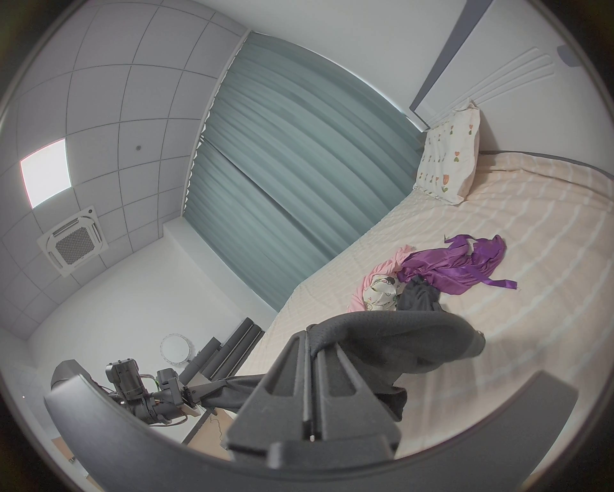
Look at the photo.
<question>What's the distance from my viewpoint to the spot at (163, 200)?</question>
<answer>Roughly 220 centimetres.</answer>
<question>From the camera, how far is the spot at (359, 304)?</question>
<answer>Roughly 51 centimetres.</answer>
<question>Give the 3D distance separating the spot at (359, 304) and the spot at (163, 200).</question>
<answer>Roughly 325 centimetres.</answer>
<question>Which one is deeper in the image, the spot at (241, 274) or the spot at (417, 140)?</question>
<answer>The spot at (241, 274).</answer>
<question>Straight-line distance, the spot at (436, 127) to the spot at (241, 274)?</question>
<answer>Roughly 327 centimetres.</answer>
